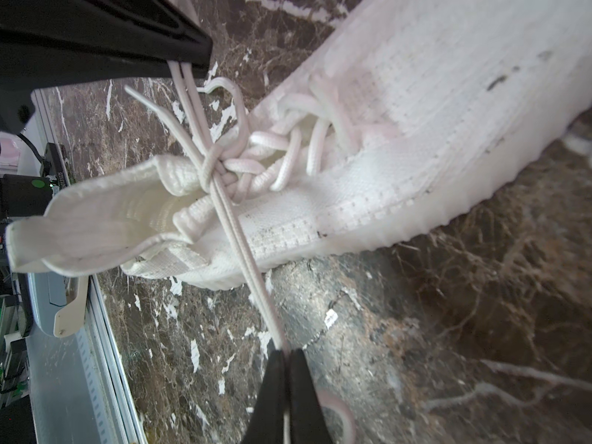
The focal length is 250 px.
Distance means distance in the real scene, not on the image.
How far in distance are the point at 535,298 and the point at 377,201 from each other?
0.069m

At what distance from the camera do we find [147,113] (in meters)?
0.257

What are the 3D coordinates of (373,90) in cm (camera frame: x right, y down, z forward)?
(3.0, -4.7, 9.7)

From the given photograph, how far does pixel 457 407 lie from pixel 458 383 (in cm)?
1.1

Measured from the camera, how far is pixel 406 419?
12.4cm

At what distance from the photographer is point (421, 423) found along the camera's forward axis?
121 millimetres

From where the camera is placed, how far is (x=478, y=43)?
82mm

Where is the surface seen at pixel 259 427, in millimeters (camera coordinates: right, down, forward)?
(-9, 47, 60)

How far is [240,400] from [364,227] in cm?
16.6

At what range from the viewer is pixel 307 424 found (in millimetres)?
61

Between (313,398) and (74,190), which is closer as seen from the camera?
(313,398)

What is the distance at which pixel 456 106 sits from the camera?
8.6cm

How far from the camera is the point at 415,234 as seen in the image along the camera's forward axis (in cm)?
11.1

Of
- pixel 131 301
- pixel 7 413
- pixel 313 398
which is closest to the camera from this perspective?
pixel 313 398

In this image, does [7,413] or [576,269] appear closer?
[576,269]

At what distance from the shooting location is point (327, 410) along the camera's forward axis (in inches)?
5.83

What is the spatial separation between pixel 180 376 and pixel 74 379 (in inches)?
13.31

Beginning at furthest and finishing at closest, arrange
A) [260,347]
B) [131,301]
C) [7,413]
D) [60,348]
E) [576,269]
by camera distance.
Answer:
[7,413] → [60,348] → [131,301] → [260,347] → [576,269]

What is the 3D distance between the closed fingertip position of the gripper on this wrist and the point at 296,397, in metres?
0.025

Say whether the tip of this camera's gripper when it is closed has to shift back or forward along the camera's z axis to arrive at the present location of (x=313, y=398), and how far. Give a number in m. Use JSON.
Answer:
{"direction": "back", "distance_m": 0.024}

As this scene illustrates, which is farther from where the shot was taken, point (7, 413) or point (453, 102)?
point (7, 413)

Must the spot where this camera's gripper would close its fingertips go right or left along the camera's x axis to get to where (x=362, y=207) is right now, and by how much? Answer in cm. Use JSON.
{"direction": "right", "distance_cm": 3.2}

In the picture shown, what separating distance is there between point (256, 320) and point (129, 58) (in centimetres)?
15.5

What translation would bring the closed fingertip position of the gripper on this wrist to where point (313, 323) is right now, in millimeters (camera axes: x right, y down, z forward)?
(15, 7, 58)

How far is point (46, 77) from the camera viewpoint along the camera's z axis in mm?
92

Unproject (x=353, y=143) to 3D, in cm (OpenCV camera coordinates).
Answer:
(2.2, -2.8, 9.7)

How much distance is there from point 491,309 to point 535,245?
2.8 centimetres
